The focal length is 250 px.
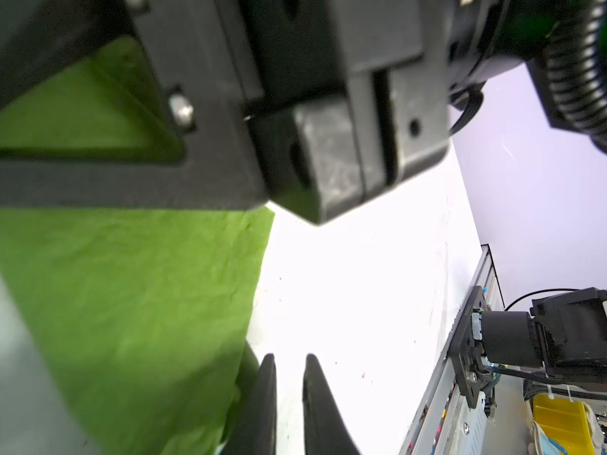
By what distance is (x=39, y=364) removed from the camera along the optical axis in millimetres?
66

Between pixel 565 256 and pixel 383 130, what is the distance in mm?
747

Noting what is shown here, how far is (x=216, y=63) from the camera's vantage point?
0.168ft

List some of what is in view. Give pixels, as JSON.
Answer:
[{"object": "napkin", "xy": [133, 315]}]

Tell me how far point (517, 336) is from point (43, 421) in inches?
16.72

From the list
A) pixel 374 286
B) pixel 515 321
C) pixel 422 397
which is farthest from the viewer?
pixel 515 321

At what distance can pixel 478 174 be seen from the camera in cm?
57.1

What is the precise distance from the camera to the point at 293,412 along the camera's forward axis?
12.4 cm

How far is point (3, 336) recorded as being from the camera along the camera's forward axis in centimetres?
6.2

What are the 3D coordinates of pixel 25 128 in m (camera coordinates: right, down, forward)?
(-0.074, -0.025, 0.065)

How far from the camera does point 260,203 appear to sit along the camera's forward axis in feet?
0.210

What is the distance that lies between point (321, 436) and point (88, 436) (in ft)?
0.220

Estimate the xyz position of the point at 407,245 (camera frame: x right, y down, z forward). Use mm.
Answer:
(104, 16, 265)

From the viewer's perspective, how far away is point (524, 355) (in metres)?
0.318

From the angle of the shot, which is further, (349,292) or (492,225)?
(492,225)

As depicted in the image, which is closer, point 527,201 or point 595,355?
point 595,355

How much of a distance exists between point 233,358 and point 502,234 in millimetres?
694

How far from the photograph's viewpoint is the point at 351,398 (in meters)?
0.158
